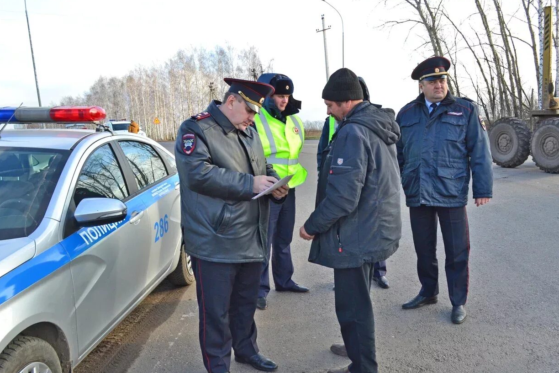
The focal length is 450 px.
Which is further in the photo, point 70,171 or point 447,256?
point 447,256

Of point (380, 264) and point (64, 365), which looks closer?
point (64, 365)

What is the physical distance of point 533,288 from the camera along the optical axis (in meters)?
3.99

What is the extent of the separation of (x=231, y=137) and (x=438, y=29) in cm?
2390

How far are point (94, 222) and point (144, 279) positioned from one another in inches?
35.7

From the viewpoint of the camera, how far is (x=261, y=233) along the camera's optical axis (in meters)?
2.70

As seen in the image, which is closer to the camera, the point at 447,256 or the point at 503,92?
the point at 447,256

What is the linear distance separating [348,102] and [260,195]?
2.62 ft

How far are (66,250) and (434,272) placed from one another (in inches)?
111

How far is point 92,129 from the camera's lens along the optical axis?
3.64m

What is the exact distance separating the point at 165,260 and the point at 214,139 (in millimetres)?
1563

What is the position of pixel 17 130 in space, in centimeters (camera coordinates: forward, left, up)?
(339, 196, 42)

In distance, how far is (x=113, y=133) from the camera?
3.51 metres

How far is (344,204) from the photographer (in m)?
2.53

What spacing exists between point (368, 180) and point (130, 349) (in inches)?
82.0

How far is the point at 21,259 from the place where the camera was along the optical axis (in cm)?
209

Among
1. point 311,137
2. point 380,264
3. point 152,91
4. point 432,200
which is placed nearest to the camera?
point 432,200

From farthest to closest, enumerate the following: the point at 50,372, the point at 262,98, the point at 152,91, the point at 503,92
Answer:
the point at 152,91 → the point at 503,92 → the point at 262,98 → the point at 50,372

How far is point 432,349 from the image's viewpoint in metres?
3.11

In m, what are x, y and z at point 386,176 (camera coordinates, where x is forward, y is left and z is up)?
(2.66, -0.63, 0.06)

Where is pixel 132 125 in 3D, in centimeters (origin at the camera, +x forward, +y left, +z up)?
(533, 173, 72)

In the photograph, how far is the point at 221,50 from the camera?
168 feet

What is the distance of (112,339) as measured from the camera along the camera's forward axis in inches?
133
